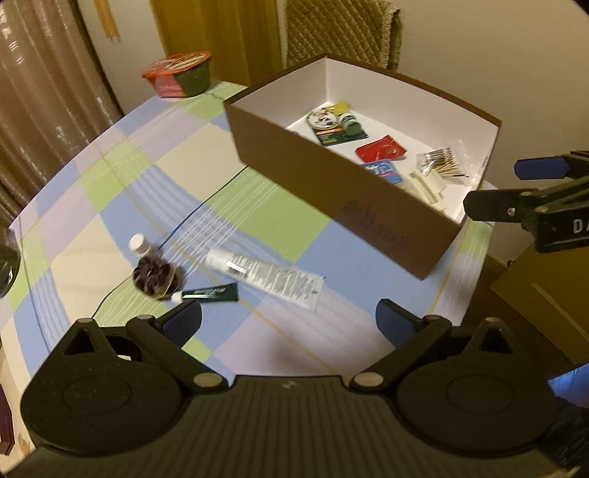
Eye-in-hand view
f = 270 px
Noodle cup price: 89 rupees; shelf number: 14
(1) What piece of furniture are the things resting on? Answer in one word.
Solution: Table
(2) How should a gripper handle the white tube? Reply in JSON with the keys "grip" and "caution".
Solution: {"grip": "gentle, around the middle", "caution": "avoid squeezing out the contents"}
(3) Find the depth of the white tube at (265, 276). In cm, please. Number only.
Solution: 31
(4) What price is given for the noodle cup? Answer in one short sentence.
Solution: The noodle cup is priced at 89 rupees.
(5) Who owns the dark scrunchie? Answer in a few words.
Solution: Can't tell from the photo.
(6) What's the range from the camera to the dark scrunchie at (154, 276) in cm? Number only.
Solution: 30
